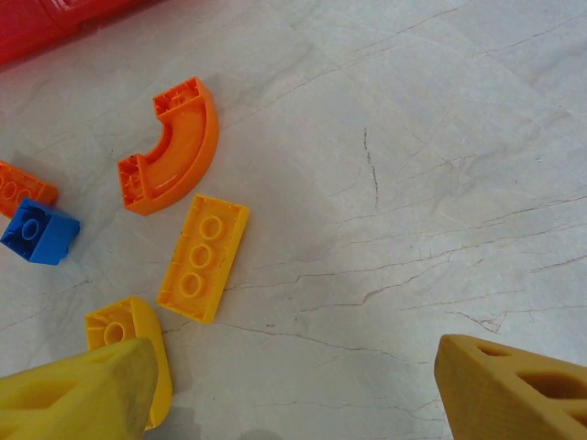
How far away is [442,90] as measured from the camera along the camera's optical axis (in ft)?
0.61

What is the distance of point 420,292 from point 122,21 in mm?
287

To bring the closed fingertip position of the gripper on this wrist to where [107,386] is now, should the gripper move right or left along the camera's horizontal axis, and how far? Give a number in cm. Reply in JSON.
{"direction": "left", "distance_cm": 3.7}

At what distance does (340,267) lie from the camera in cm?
18.1

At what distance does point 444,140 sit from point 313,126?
7.0 cm

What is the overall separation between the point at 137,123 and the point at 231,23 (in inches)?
3.66

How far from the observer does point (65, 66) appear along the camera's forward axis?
0.28 m

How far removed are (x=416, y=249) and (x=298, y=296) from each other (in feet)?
0.20

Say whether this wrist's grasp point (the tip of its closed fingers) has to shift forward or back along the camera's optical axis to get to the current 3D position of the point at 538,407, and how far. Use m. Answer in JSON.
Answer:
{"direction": "back", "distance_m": 0.035}

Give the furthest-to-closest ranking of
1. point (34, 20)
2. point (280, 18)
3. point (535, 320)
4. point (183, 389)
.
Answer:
point (34, 20) → point (280, 18) → point (183, 389) → point (535, 320)

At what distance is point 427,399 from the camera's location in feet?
0.51

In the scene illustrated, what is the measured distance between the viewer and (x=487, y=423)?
7.1 cm

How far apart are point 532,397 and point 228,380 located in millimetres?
152

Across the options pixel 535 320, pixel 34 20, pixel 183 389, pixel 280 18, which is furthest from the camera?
pixel 34 20

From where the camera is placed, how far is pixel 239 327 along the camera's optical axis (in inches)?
7.43

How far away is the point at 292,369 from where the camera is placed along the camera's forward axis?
0.577ft

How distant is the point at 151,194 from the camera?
21.0 centimetres

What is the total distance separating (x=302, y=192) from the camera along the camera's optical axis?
0.645ft

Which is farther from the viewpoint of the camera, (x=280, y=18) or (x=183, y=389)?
(x=280, y=18)

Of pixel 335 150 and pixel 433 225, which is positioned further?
pixel 335 150

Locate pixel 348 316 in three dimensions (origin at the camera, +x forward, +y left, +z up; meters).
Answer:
(0.174, -0.029, -0.046)

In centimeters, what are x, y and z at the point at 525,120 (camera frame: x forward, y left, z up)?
(17.1, -11.3, 4.8)

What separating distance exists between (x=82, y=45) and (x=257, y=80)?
0.536 feet

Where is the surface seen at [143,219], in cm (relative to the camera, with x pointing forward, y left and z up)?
(22.4, 9.1, 0.1)

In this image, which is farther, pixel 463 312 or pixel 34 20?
pixel 34 20

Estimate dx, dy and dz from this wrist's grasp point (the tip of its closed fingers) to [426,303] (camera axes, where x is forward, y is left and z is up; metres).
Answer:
(0.072, -0.062, -0.003)

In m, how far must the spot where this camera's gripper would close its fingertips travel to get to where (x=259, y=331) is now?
0.10
